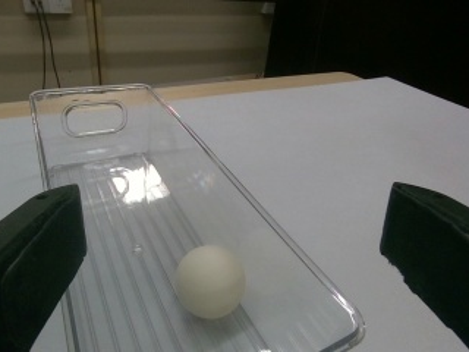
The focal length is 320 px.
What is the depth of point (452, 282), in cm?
6.9
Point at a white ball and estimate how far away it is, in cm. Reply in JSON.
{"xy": [210, 279], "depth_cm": 16.4}
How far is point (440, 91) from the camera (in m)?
0.940
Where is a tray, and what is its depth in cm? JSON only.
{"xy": [167, 203], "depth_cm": 27.4}
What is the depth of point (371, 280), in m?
0.227
